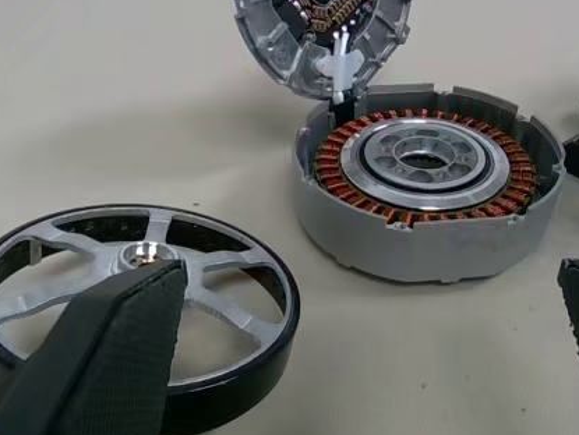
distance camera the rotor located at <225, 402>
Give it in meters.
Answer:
0.129
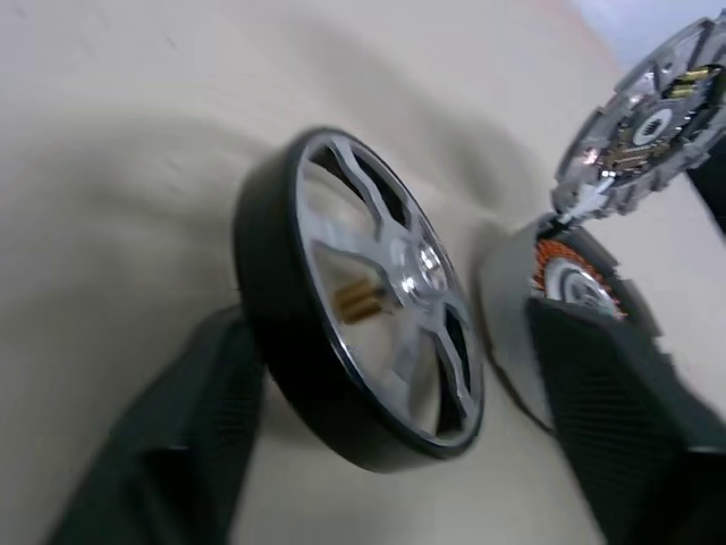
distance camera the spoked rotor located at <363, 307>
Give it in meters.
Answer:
0.111
